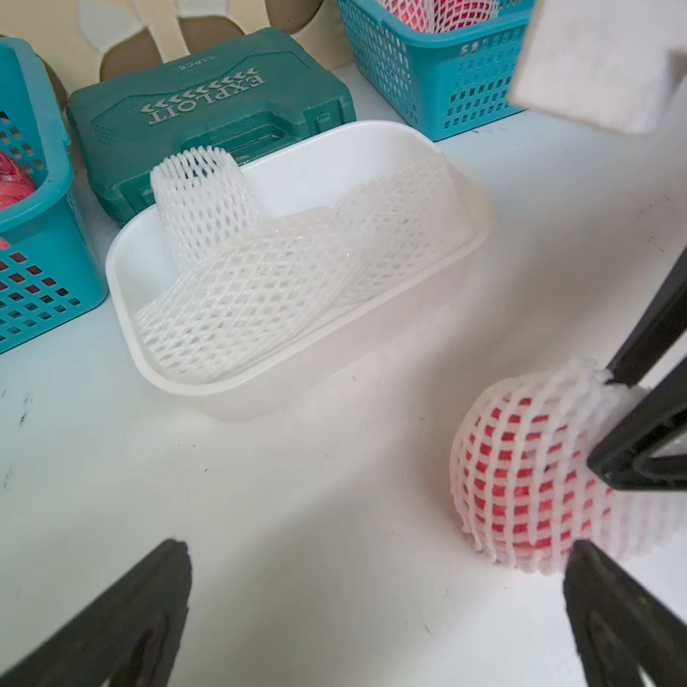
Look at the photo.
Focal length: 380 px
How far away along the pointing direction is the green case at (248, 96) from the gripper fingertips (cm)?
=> 36.4 centimeters.
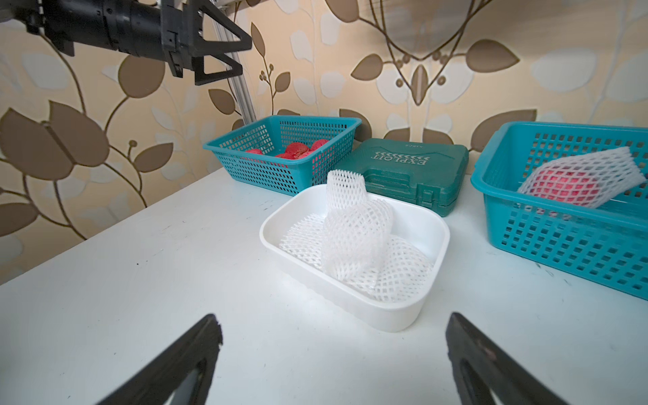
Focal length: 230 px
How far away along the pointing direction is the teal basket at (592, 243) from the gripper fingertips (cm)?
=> 13.3 centimeters.
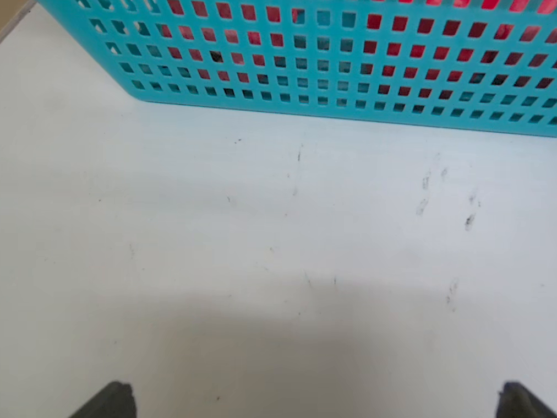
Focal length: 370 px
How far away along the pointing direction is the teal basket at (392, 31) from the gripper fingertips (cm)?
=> 11.0 centimeters.
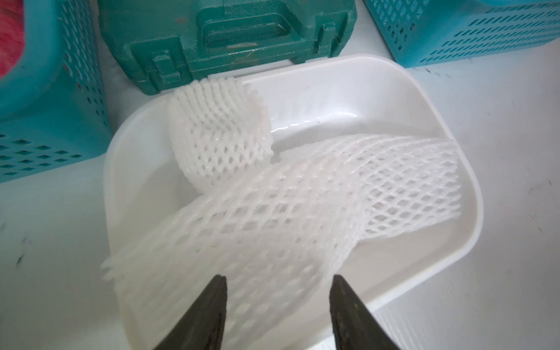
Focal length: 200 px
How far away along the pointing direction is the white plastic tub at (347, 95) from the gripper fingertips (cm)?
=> 14.9 centimeters.
